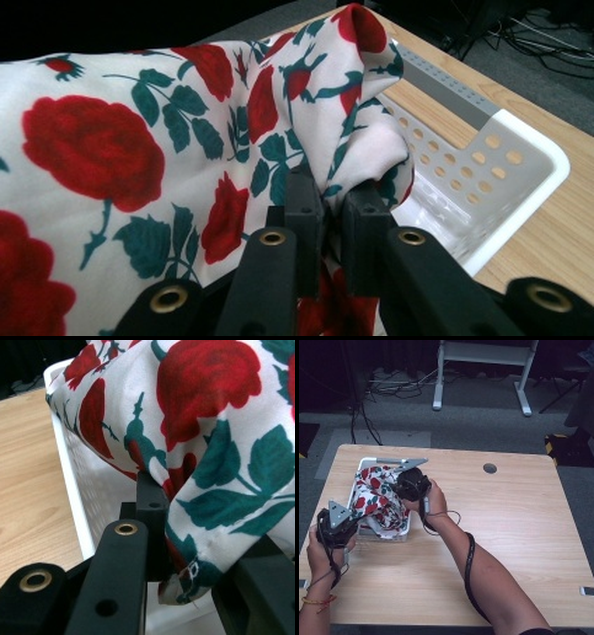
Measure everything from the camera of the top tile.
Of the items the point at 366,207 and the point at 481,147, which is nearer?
the point at 366,207

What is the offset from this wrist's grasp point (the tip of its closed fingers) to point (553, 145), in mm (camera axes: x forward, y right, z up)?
(46, 126, 20)

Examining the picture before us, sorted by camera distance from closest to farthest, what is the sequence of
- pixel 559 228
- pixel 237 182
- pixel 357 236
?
pixel 357 236 → pixel 237 182 → pixel 559 228

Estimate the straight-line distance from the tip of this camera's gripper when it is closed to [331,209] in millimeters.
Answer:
24

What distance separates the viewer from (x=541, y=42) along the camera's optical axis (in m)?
1.45

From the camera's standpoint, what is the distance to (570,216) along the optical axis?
0.718 feet

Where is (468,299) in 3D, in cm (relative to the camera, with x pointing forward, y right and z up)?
(5.0, 2.9, -2.2)

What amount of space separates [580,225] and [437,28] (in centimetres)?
143.0

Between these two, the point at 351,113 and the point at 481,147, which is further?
the point at 481,147

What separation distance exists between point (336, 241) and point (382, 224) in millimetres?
20

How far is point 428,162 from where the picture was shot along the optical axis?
0.735ft

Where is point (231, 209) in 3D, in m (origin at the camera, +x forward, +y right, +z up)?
(0.114, -0.024, -0.015)

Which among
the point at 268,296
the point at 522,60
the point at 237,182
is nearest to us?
the point at 268,296

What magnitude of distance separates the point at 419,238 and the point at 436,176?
173mm

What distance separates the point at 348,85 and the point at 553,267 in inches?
8.22

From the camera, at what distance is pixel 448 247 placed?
0.20 meters

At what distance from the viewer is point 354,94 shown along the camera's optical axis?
0.09 metres

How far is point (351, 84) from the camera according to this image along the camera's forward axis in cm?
8.6

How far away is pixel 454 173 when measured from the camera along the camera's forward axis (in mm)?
209

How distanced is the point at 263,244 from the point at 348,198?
28 mm

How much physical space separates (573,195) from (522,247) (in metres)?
0.07

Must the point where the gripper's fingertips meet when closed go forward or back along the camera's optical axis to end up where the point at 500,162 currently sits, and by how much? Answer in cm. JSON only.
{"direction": "forward", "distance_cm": 6.7}

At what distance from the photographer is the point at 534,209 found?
13.7 cm

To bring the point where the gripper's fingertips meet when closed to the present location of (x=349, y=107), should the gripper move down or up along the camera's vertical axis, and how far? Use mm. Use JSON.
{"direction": "up", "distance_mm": 26}

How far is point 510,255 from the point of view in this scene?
202mm

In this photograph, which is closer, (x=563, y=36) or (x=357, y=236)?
(x=357, y=236)

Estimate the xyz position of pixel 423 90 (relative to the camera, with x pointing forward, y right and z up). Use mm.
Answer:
(200, 85, 52)
